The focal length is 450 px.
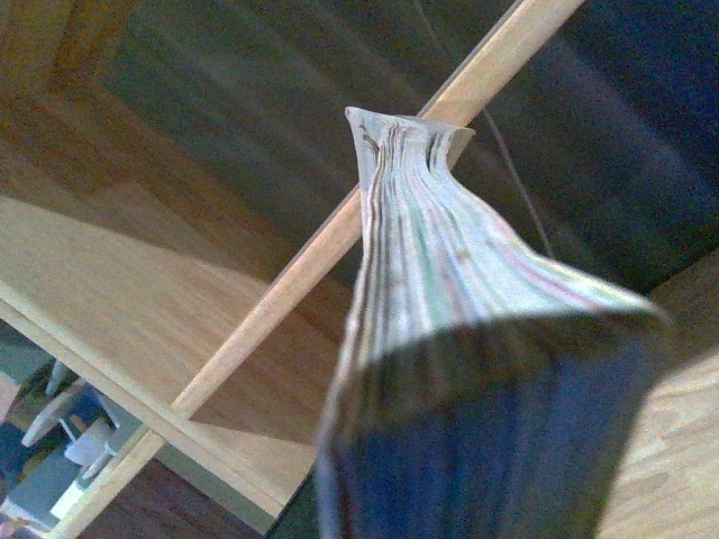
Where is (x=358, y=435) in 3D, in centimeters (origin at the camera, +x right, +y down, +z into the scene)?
(0.0, 2.6, 7.3)

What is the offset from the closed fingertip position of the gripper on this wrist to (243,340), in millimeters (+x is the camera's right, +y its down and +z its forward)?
(-84, 21, 192)

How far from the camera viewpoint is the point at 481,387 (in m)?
0.073

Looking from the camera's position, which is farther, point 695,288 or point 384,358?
point 695,288

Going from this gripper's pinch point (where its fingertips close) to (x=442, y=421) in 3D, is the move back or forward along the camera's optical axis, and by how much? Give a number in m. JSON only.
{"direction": "back", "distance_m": 0.024}

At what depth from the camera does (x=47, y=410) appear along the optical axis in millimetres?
515

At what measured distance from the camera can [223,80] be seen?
660 millimetres

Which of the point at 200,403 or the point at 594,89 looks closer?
the point at 200,403

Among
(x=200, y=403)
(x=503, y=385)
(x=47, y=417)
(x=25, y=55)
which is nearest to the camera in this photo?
(x=503, y=385)

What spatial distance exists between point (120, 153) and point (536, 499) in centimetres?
54.9

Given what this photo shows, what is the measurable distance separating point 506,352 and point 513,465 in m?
0.018

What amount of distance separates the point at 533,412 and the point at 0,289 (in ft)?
1.267

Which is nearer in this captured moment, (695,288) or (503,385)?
(503,385)

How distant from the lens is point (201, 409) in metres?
0.357

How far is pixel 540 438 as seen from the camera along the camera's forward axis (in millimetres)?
75

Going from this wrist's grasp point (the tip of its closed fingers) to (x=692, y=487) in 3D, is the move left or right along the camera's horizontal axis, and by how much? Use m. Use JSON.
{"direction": "right", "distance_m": 0.262}

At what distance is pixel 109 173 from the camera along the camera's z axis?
0.463m

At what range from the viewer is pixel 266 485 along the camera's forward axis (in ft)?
1.176

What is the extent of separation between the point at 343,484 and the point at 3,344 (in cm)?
59.1

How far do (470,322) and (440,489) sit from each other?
0.091ft

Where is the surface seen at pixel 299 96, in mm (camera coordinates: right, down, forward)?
(-87, -257, 642)

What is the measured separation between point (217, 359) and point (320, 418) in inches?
6.17

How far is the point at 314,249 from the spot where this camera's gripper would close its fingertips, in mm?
155

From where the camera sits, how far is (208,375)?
1.049 feet

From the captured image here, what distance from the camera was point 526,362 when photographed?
76 mm

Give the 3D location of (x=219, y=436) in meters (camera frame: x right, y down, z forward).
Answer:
(-0.112, 0.129, 0.355)

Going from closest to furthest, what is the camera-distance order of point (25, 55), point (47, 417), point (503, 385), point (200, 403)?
1. point (503, 385)
2. point (200, 403)
3. point (25, 55)
4. point (47, 417)
